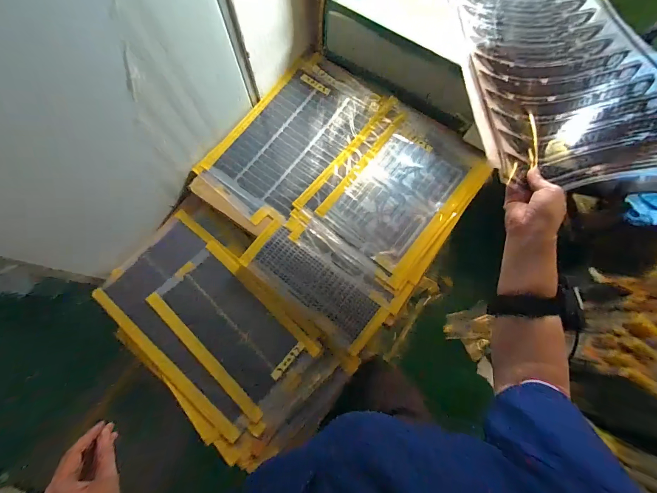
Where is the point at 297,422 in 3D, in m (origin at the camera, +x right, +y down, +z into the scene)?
(-0.080, 0.455, 0.774)

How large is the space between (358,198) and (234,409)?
2.111ft

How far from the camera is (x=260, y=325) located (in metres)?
0.802

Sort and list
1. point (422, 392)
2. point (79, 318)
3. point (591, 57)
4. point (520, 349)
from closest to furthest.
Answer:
point (520, 349) < point (591, 57) < point (79, 318) < point (422, 392)

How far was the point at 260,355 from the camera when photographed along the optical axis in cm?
79.2

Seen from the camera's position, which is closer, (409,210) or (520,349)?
(520,349)

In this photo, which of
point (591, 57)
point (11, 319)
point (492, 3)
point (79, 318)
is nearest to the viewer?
point (591, 57)

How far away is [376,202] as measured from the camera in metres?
0.852

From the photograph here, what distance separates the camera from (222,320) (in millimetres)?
789

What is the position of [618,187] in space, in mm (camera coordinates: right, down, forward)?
(1142, -233, 1182)

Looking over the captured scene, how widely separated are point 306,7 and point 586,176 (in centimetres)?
81.5

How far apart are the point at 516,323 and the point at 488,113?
0.977 ft

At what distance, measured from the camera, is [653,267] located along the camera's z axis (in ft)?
3.381

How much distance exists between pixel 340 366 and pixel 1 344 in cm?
78.3

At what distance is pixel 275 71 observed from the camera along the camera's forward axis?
926 millimetres

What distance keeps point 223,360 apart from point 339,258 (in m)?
0.401

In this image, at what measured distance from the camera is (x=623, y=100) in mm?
445

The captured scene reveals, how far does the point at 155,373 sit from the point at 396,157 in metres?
0.856

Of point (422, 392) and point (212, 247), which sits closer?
point (212, 247)

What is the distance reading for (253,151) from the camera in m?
0.903

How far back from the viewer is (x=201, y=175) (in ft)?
2.864

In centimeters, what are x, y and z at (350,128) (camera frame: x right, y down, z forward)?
(6.6, -35.8, 91.1)

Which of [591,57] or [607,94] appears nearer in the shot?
[607,94]
